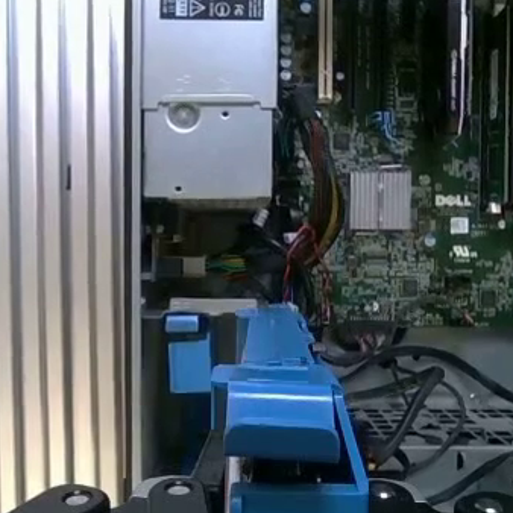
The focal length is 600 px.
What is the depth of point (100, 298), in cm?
45.1
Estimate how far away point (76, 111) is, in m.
0.448
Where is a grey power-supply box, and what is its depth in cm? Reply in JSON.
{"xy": [208, 140], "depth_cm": 29.0}
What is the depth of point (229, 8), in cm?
28.8
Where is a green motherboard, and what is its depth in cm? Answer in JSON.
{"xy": [498, 170], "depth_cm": 41.3}
